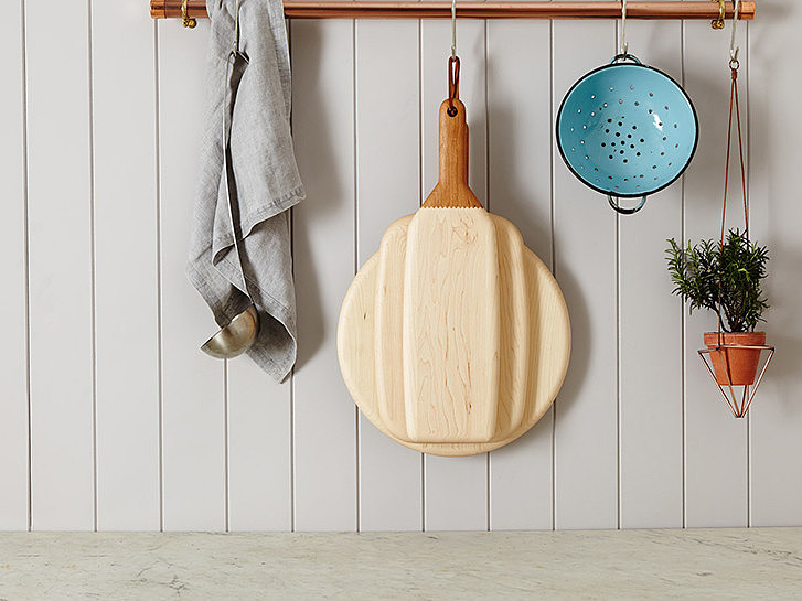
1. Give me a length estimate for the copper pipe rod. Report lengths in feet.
3
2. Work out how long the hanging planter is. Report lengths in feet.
2
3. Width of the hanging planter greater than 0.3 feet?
Yes.
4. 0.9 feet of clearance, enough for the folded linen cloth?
Yes.
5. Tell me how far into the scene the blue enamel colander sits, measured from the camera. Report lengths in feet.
6
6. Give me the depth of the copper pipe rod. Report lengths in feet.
6
